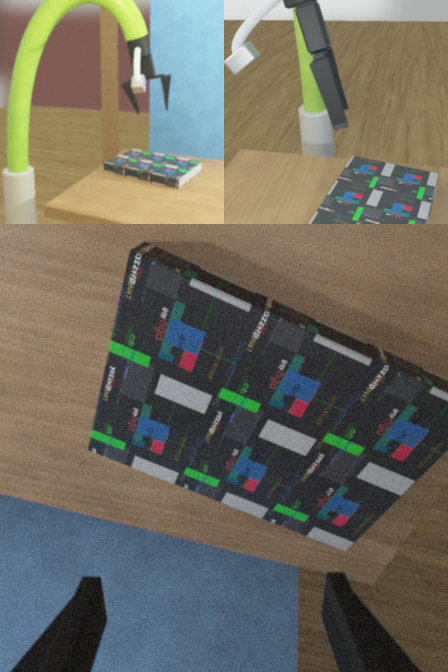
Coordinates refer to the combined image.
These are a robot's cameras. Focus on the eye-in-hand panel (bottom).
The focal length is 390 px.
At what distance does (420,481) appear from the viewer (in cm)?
33.8

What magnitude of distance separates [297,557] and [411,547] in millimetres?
1116

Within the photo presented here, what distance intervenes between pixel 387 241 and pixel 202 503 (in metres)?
0.271

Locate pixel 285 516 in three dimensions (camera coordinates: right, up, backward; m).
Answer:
(0.054, -0.060, -0.349)

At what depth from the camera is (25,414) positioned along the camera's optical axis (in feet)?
1.189

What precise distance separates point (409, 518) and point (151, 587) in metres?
0.521

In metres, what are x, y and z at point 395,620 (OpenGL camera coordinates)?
(0.708, -0.713, -1.632)

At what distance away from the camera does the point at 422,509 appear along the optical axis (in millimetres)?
357

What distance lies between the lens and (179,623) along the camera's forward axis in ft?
2.280

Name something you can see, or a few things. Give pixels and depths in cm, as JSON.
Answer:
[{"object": "book", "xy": [265, 403], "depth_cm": 28.2}]

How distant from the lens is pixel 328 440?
29.3cm

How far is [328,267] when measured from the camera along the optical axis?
0.247m

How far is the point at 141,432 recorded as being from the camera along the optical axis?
317 mm

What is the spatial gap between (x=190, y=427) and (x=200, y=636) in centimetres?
51.1

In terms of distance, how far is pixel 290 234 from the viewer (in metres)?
0.240
